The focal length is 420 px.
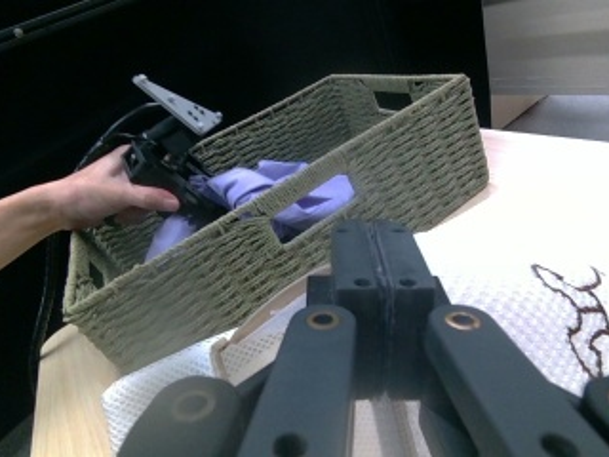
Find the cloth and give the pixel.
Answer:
[259,179]

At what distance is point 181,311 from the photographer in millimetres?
320

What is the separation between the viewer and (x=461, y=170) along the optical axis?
1.299 ft

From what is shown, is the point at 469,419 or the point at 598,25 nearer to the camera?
the point at 469,419

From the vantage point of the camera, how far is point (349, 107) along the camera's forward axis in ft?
1.918

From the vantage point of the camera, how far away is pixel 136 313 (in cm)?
30.5

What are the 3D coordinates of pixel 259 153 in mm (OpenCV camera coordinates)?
(-60, -103, 570)

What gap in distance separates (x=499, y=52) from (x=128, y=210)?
1488mm

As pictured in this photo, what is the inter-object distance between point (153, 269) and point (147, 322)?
4.2 cm

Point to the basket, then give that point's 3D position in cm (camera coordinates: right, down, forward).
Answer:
(385,162), at (7.1, -5.7, 35.8)

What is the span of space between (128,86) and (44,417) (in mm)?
848

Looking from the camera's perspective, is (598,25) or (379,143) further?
(598,25)

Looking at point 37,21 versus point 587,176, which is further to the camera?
point 37,21

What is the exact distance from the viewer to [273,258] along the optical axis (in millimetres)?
340

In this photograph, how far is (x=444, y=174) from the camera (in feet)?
1.274

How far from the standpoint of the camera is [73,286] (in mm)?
328

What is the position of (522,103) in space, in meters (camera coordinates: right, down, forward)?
(0.893, -0.511, 1.631)

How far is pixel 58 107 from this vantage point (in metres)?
0.992

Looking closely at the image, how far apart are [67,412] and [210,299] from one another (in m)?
0.197
